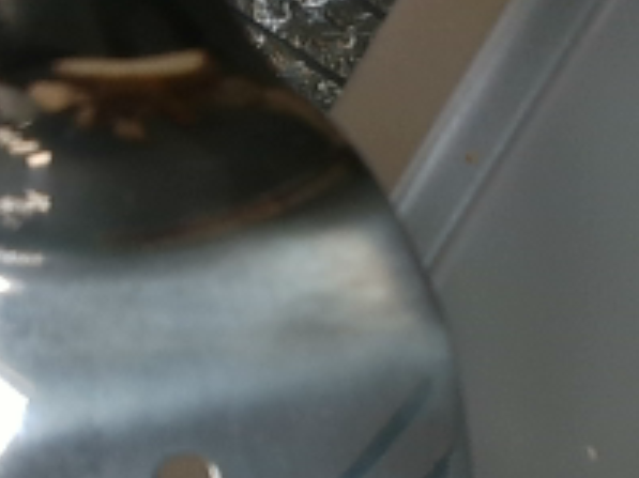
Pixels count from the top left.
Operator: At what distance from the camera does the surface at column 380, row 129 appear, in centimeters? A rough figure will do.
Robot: 13 cm, roughly.
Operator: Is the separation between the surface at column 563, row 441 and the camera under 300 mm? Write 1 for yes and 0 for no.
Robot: 1
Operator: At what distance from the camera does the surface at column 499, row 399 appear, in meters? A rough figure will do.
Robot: It's 0.13 m away.
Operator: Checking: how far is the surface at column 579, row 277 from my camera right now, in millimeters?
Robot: 132 mm.
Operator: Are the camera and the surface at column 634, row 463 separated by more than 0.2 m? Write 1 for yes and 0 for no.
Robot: 0
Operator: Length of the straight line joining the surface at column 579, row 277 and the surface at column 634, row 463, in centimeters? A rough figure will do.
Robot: My estimate is 3 cm.
